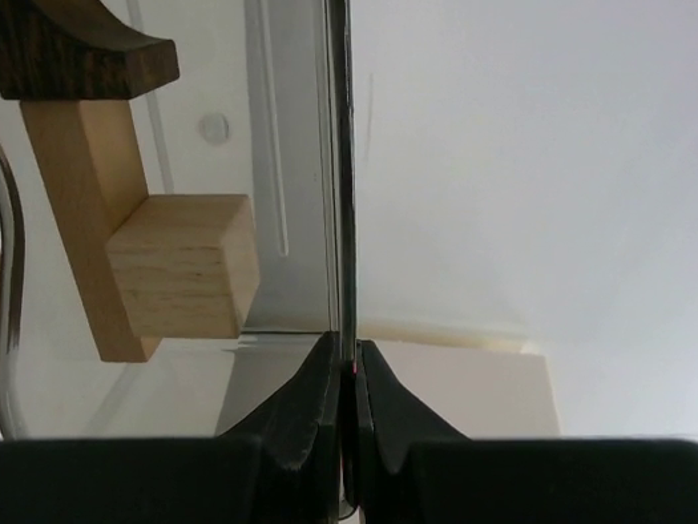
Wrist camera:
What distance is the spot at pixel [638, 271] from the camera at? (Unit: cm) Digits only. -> 83.2
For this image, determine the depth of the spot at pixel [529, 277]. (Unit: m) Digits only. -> 0.872
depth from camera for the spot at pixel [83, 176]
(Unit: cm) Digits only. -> 11.6
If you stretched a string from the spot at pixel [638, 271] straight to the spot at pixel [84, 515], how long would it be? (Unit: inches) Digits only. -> 36.8
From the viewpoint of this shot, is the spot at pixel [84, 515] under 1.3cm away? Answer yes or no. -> No.
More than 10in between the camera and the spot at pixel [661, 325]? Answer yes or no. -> Yes.
